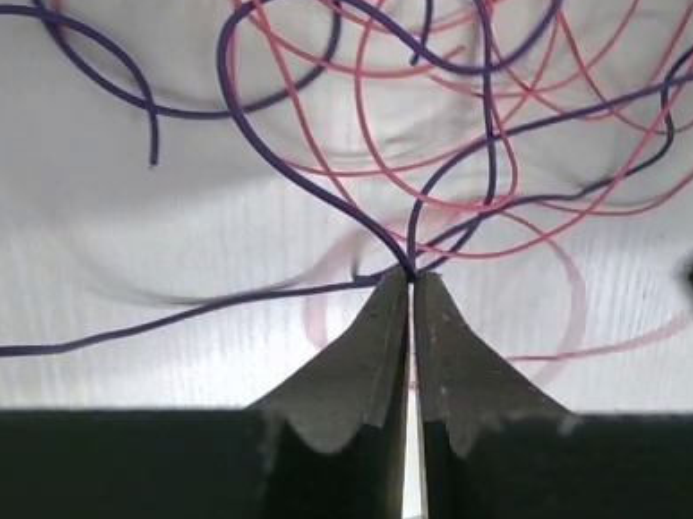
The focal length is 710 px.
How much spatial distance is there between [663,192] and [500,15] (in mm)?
88

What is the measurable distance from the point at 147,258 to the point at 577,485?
0.159 m

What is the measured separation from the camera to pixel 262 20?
0.156m

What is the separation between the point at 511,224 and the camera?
0.675 feet

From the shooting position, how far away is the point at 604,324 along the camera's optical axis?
0.240 metres

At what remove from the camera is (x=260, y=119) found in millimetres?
168

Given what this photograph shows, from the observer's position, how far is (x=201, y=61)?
0.515ft

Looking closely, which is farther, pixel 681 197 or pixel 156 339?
pixel 681 197

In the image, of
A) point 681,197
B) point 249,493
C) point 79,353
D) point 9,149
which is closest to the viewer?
point 249,493

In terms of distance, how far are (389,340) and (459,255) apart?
4.16 inches

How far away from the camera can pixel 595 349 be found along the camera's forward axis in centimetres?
24.5

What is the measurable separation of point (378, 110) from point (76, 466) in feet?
0.492

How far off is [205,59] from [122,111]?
2.1 cm

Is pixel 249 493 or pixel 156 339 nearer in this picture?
pixel 249 493

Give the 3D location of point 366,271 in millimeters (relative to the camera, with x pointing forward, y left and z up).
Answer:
(199, -5, -3)

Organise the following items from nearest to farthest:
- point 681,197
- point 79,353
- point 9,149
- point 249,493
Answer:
point 249,493 < point 9,149 < point 79,353 < point 681,197

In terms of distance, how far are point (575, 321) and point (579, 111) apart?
77mm

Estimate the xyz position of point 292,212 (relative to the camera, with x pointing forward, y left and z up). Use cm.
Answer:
(18.3, 1.5, 1.2)

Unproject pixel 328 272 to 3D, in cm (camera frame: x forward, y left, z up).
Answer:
(19.6, 0.6, -0.4)

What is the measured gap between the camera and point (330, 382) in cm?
8.9

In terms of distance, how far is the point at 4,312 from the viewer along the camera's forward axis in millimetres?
174

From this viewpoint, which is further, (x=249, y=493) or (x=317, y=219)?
(x=317, y=219)

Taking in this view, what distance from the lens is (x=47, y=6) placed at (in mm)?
143
